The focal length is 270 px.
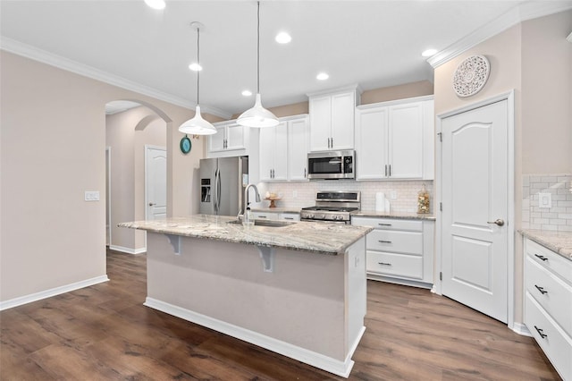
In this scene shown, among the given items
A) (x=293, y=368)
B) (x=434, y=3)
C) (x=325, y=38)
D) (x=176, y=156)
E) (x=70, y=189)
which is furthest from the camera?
(x=176, y=156)

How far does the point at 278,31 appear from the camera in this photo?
2.67 metres

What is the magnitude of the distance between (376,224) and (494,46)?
2192 millimetres

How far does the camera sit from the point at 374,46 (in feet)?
9.64

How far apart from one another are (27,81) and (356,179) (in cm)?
413

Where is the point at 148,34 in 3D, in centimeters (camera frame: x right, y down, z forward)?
(-136, -155, 273)

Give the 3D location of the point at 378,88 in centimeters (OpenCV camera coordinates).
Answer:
(140, -155, 417)

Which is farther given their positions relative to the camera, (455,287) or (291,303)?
(455,287)

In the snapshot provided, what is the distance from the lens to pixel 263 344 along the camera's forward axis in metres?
2.12

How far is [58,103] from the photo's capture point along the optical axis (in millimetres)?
3244

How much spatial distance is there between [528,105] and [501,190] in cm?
73

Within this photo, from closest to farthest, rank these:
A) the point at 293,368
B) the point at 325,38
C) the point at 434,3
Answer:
the point at 293,368 < the point at 434,3 < the point at 325,38

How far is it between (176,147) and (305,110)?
234cm

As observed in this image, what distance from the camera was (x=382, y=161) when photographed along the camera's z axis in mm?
3855

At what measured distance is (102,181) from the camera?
12.1 ft

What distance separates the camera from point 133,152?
5.14m

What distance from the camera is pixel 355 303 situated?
6.77 ft

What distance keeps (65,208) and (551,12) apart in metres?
5.22

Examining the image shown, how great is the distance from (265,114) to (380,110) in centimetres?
217

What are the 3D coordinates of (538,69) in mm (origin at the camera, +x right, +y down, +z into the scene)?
(2100, -1007, 2285)

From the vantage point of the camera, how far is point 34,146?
3.04 meters

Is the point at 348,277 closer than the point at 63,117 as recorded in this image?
Yes

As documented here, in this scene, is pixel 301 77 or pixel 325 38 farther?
pixel 301 77
